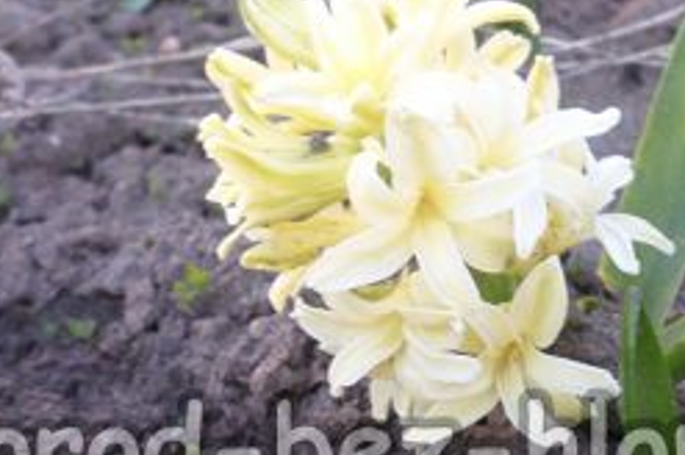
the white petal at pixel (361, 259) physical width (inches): 0.4
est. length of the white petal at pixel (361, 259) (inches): 0.8
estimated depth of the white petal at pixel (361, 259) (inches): 15.8
